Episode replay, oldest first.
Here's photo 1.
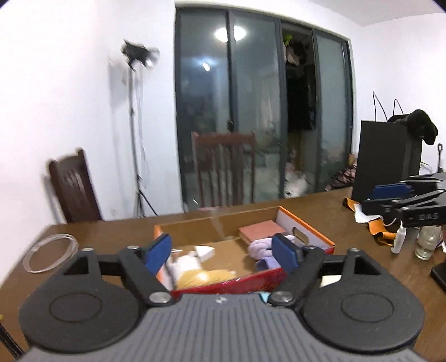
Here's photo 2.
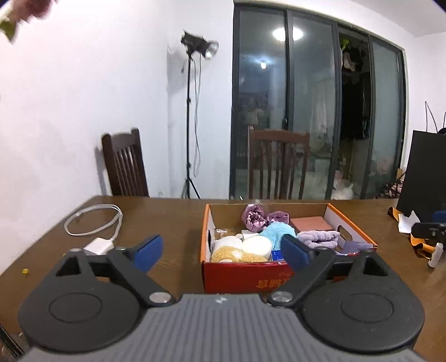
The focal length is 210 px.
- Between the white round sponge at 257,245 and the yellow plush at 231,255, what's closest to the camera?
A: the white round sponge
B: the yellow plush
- B
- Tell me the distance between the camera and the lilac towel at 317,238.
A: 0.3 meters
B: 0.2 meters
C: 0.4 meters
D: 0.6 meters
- C
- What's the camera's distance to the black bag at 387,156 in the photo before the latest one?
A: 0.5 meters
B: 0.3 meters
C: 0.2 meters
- A
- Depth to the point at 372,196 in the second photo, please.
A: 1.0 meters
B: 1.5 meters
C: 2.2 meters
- C
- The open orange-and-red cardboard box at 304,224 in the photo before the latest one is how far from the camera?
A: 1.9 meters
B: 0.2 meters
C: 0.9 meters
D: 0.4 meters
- D
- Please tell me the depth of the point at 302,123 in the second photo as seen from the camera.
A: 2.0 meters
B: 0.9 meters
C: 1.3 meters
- A
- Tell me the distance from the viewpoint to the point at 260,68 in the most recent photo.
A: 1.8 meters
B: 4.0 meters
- A
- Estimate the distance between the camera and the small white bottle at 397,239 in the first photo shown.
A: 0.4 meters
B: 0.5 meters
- A
